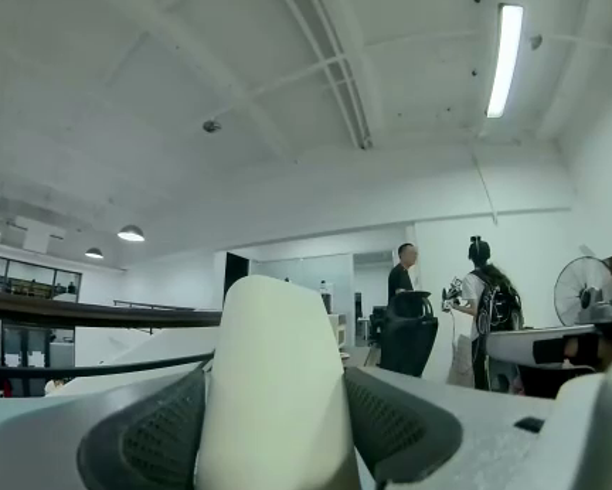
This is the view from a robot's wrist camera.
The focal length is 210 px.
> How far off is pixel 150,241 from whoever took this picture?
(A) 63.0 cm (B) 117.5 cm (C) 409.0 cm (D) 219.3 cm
(C) 409.0 cm
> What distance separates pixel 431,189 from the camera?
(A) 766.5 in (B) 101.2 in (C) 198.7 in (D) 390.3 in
(B) 101.2 in
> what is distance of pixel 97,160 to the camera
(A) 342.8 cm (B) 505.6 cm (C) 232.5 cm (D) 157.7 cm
(C) 232.5 cm
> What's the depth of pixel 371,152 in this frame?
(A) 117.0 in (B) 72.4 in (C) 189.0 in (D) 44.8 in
(A) 117.0 in
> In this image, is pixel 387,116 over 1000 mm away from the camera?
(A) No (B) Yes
(B) Yes
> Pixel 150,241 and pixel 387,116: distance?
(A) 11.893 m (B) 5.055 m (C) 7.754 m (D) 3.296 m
(B) 5.055 m
